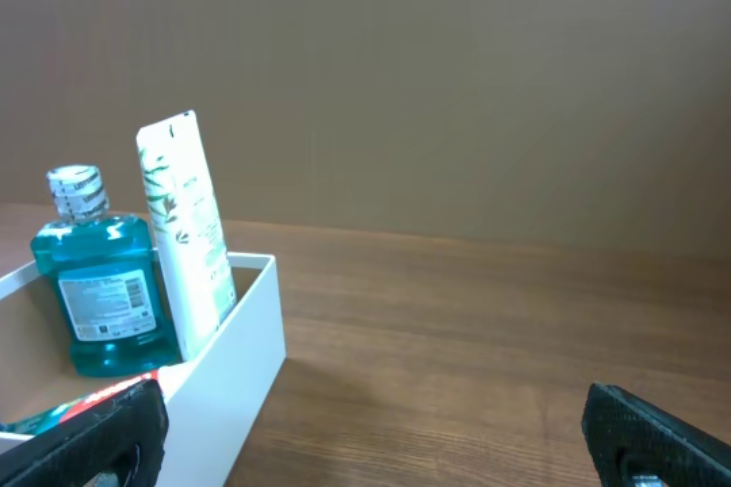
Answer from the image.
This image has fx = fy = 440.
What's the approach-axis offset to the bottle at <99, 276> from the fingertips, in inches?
About 8.3 in, forward only.
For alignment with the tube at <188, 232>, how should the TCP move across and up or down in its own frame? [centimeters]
The in-plane displacement from the gripper axis to the tube at <188, 232> amounts to 12.8 cm to the left and 4.0 cm down.
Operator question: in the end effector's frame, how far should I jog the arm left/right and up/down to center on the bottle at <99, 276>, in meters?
It's 0.214 m to the left and 0.086 m down.
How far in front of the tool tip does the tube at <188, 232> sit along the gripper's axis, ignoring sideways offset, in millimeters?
187 mm forward.
